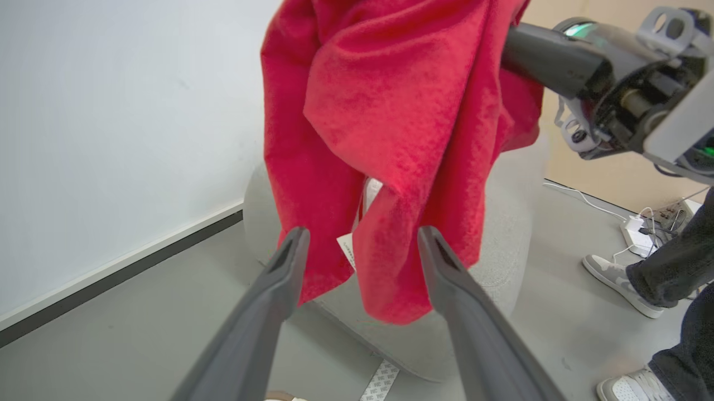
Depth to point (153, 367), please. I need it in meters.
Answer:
Around 0.540 meters.
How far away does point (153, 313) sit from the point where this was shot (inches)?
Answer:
Around 25.1 inches.
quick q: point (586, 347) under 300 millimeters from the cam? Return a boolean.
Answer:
False
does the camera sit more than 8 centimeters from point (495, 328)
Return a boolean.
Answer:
False
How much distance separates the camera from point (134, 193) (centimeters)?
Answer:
Around 59.8 centimeters.
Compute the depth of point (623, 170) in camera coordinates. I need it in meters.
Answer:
Around 1.324 meters.
